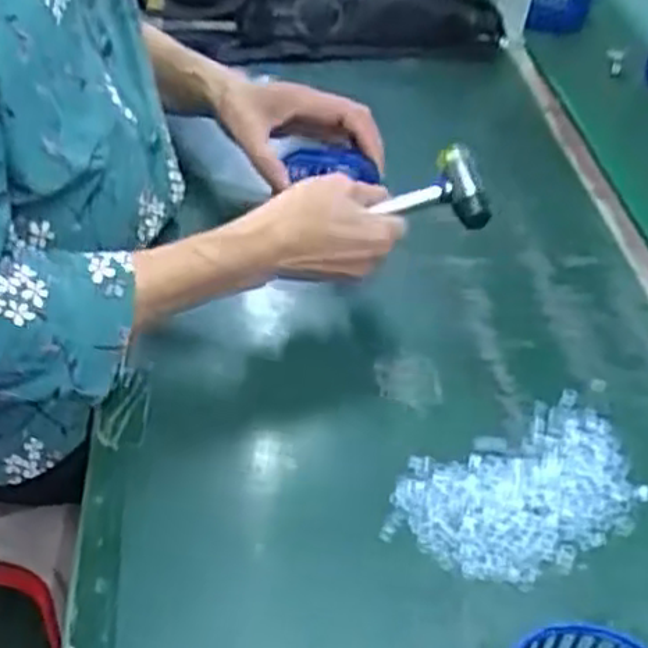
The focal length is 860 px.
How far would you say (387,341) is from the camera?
0.652 meters

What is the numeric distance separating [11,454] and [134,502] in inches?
8.12

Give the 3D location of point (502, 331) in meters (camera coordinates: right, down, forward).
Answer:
(0.132, 0.008, 0.670)

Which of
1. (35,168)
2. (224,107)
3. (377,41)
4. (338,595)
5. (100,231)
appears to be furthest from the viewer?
(377,41)

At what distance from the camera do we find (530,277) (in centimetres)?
71.1

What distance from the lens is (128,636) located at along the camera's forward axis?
1.442ft

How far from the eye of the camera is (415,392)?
0.611m

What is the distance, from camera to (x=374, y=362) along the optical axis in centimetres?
62.7

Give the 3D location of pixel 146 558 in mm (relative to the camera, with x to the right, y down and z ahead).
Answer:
(-102, 135, 480)

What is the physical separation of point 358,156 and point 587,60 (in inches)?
16.74

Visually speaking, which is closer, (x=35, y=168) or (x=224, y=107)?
(x=35, y=168)

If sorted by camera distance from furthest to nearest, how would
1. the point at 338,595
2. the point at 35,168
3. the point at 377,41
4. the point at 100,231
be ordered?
1. the point at 377,41
2. the point at 100,231
3. the point at 35,168
4. the point at 338,595

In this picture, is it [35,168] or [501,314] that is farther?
[501,314]

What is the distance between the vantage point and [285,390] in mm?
610

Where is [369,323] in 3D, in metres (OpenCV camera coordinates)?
(0.033, 0.001, 0.676)

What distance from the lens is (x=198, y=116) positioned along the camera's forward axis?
0.781 m

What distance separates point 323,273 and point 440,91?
42.9 centimetres

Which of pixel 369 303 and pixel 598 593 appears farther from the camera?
pixel 369 303

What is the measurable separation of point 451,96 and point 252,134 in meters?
0.280

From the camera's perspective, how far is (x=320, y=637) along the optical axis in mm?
455

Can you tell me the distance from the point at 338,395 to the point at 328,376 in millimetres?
25

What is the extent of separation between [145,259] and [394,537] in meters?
0.234

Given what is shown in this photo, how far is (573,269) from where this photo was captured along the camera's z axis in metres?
0.726
